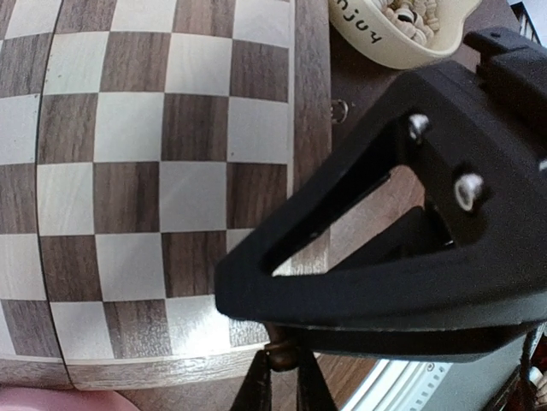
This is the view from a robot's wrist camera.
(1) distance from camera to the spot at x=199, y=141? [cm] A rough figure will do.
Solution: Approx. 12 cm.
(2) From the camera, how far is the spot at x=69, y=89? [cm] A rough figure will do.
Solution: Approx. 9 cm.
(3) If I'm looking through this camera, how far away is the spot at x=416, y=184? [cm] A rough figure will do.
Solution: Approx. 21 cm.
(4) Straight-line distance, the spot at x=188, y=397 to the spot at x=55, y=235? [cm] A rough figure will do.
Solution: Approx. 13 cm.
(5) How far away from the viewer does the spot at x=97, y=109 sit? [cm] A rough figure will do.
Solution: Approx. 10 cm.
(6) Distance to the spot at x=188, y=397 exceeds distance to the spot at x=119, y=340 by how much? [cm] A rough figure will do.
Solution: Approx. 4 cm.
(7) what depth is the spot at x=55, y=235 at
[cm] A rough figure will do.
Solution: Approx. 10 cm.
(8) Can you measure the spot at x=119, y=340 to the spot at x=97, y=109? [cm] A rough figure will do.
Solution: Approx. 10 cm.
